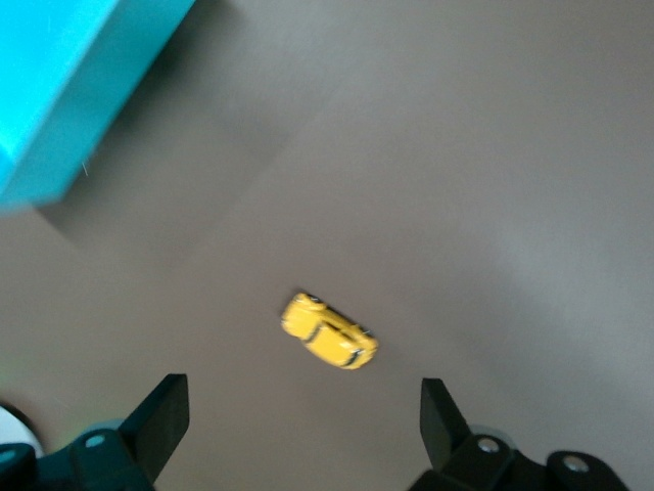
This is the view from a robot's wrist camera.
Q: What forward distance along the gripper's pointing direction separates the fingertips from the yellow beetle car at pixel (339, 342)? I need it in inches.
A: The yellow beetle car at pixel (339, 342) is 9.9 in ahead.
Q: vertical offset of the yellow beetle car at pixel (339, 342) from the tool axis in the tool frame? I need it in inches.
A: The up/down move of the end effector in its own frame that lines it up with the yellow beetle car at pixel (339, 342) is 2.3 in down.
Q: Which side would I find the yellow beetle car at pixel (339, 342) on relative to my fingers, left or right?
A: I'd say right.
